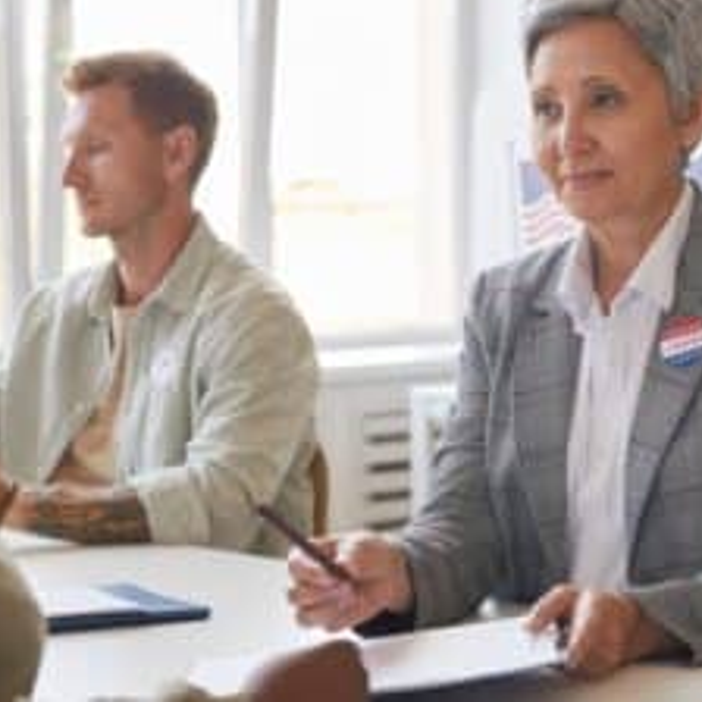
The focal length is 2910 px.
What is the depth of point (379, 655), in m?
2.159
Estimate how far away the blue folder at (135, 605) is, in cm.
246.9
